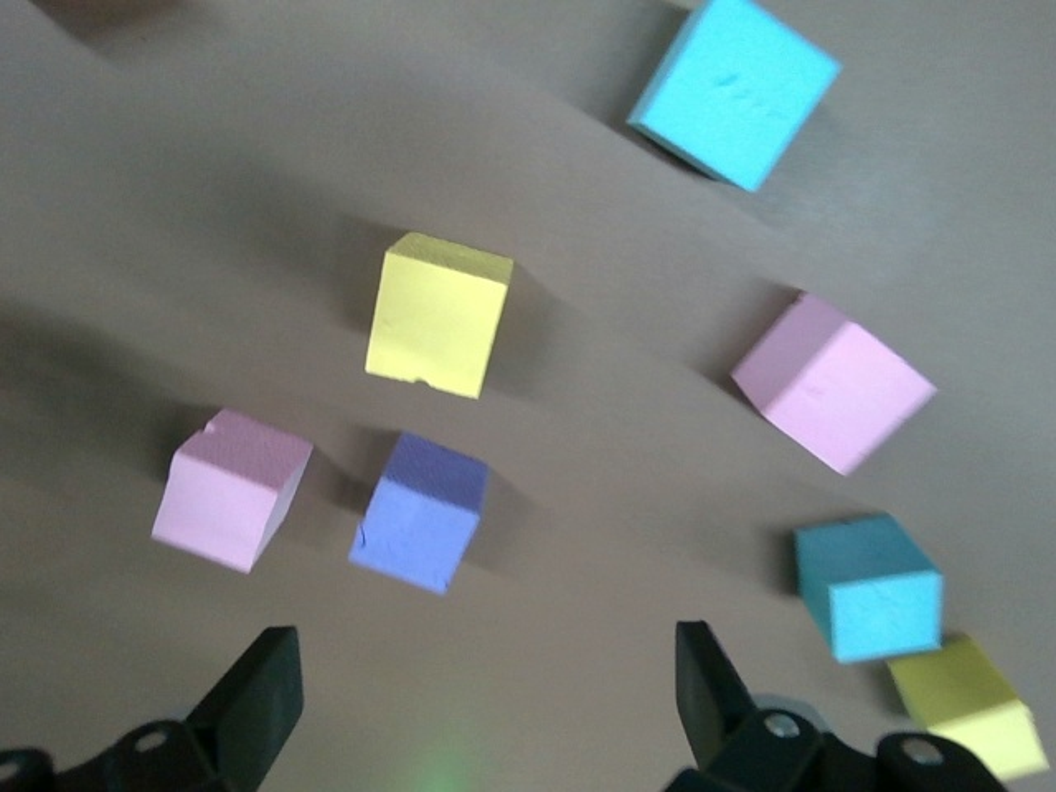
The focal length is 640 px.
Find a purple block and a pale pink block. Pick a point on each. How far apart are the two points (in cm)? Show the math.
Purple block: pixel (423, 512), depth ≈ 35.5 cm
Pale pink block: pixel (236, 474), depth ≈ 35.0 cm
Gap in the image plane ≈ 10.5 cm
Depth gap = 35.5 - 35.0 = 0.5 cm
Straight-line distance = √(gap in the image plane² + depth gap²) = √(10.5² + 0.5²) = 10.5 cm
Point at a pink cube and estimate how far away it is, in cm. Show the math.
Pixel: (822, 380)
Edge pixels: (767, 332), (889, 434)
Size in pixels = √((889 - 767)² + (434 - 332)²) = 159 px
Actual size ≈ 8.2 cm
Depth = focal length × actual size / size in pixels = 640 × 8.2 / 159 = 33.0 cm
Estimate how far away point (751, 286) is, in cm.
35.6
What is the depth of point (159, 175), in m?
0.340
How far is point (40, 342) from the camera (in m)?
0.381
